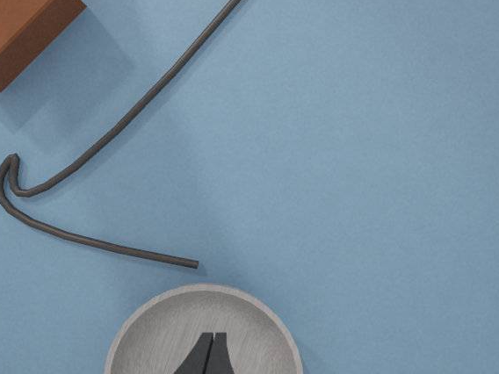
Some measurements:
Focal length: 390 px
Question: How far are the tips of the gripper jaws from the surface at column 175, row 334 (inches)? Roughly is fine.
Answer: Measured at the fingertips, my distance to the surface at column 175, row 334 is 3 in.

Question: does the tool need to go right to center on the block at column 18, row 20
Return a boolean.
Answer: False

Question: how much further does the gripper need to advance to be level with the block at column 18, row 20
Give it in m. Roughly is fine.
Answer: Moving straight along its axis, the tool tip reaches the level of the block at column 18, row 20 after 0.05 m.

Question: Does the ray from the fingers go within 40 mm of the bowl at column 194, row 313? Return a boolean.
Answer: True

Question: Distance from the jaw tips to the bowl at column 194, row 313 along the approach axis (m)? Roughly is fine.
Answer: The axial distance from the jaws to the bowl at column 194, row 313 is 0.07 m.

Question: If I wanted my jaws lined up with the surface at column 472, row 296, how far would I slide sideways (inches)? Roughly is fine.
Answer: Relative to the jaws, the side-to-side position of the surface at column 472, row 296 is 6 in to the right.

